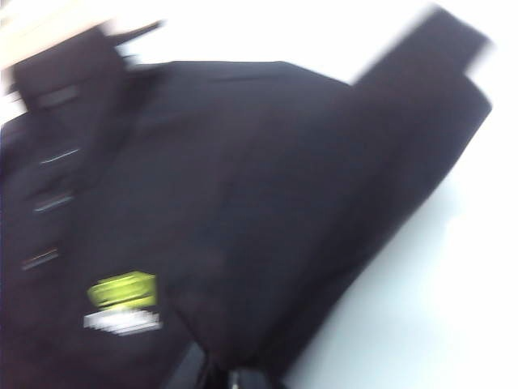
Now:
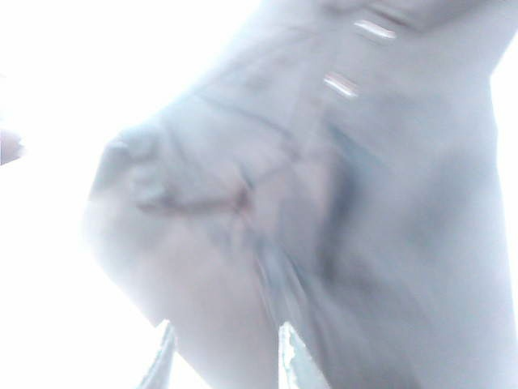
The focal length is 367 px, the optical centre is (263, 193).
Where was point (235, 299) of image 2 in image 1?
out of view
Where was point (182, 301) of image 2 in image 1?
out of view
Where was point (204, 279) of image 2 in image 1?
out of view
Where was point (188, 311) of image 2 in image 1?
out of view
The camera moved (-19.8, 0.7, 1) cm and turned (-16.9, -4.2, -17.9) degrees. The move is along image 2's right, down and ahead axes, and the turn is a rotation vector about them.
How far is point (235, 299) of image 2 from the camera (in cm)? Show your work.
Match in image 1: out of view, so can't triangulate
Estimated depth ≈ 31.2 cm
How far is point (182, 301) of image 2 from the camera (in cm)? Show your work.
Match in image 1: out of view, so can't triangulate
Estimated depth ≈ 34.6 cm
